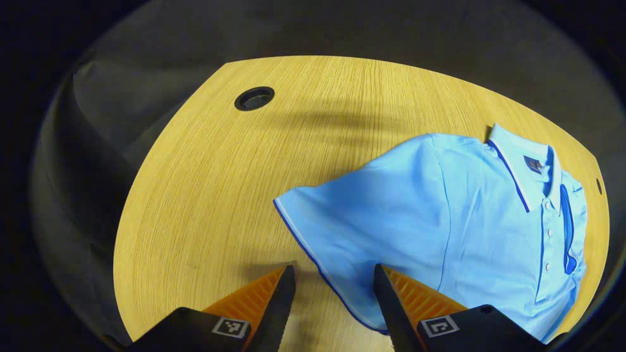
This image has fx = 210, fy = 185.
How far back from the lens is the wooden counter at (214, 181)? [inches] Approx. 7.1 inches.
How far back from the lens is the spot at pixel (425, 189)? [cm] Approx. 15.3 centimetres.
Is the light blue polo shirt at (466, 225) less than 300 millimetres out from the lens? Yes.
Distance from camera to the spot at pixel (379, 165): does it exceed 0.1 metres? Yes.
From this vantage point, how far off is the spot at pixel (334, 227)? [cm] Approx. 14.7 centimetres.
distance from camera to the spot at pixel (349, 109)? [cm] Approx. 21.4 centimetres.
